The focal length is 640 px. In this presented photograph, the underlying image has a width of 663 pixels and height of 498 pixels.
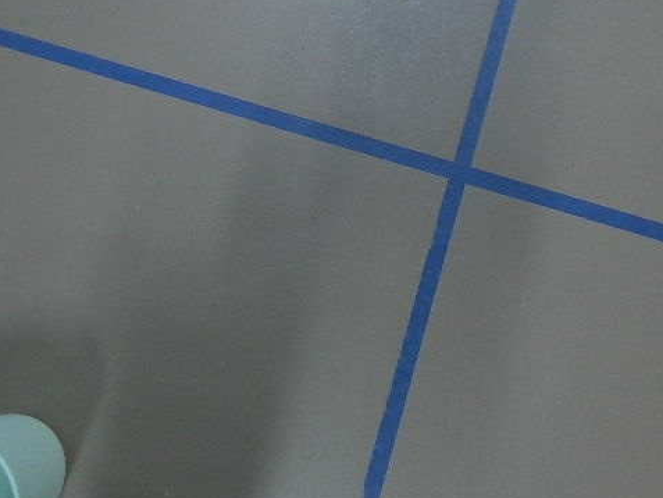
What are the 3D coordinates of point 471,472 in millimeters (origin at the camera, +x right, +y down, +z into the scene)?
(76, 121, 358)

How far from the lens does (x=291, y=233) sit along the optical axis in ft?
1.19

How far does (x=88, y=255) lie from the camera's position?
1.168ft

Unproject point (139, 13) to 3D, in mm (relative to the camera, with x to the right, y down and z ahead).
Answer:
(-113, -139, 368)

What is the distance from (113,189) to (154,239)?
3.8cm

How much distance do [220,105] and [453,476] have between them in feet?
0.80

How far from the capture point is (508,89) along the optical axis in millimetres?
375

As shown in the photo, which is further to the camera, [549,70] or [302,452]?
[549,70]

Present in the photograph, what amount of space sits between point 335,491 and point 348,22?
265 mm

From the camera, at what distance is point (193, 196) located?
1.186ft

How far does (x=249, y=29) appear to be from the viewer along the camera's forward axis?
370 millimetres

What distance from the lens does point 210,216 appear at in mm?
361

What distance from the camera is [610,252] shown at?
1.215 ft

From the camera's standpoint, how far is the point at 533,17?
37.9 cm

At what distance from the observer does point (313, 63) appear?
37.1cm

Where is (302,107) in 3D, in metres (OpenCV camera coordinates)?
(-0.017, -0.082, 0.368)

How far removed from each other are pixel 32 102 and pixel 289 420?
23.3 cm

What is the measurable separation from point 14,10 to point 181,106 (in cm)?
11.5

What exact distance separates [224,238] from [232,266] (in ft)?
0.05
